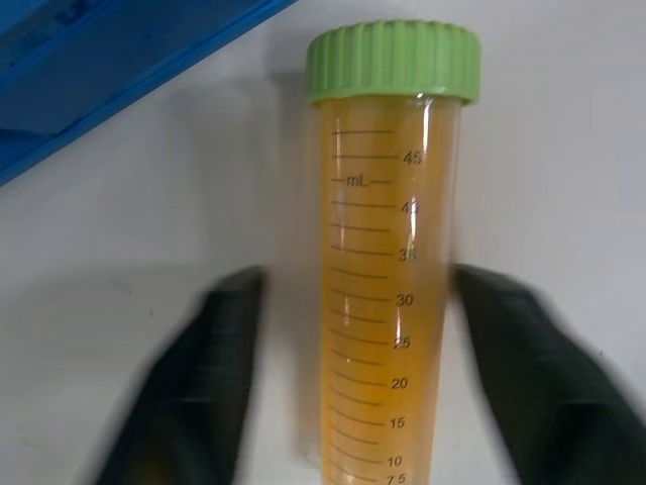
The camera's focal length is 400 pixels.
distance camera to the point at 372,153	0.084 m
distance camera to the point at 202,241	0.112 m
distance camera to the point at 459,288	0.103 m
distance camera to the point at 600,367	0.067 m
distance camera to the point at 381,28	0.076 m
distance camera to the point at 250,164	0.107 m
